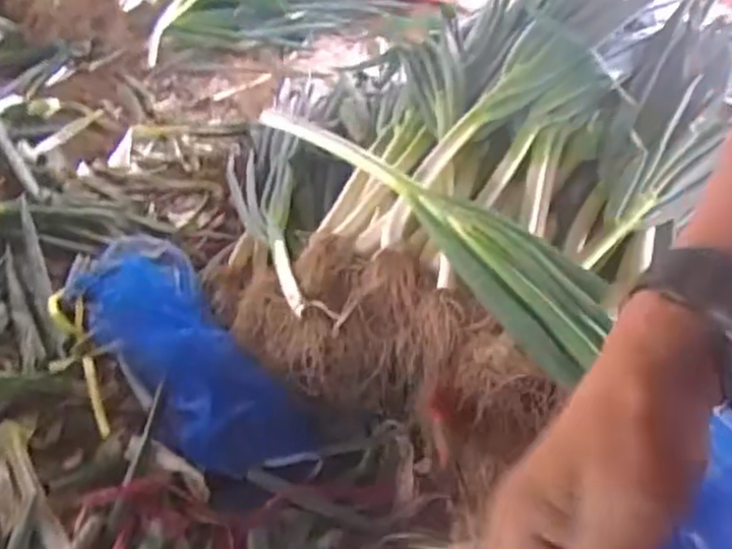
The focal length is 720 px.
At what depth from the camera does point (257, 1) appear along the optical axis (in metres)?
1.853

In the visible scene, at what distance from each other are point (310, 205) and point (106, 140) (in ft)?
1.523

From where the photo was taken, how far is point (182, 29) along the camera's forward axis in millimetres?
1782

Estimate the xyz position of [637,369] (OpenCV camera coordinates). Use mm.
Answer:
(98, 34, 261)

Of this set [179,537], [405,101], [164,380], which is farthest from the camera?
[405,101]

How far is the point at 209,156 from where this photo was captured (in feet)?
4.915

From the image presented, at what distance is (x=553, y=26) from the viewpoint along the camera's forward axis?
110.1cm

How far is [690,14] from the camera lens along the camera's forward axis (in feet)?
3.913

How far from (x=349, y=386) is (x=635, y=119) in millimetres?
596

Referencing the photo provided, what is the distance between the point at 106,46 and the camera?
174.7cm

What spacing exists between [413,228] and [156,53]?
3.416 feet

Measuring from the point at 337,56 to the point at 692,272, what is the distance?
1654 mm

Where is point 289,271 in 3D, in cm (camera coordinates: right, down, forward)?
(-10.9, -0.4, 102.7)

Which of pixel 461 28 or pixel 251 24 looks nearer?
pixel 461 28

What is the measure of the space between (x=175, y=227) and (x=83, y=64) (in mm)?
634

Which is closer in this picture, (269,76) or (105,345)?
(105,345)

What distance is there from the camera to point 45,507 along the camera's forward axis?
0.885 metres

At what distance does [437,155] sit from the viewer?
3.373ft

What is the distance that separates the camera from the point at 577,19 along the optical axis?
110.5 cm

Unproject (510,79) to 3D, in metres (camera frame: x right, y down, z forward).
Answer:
(0.212, -0.284, 1.058)

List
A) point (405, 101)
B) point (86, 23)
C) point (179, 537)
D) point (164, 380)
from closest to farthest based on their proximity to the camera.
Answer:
point (179, 537) < point (164, 380) < point (405, 101) < point (86, 23)

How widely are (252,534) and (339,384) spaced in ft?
0.719

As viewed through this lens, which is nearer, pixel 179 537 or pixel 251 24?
pixel 179 537
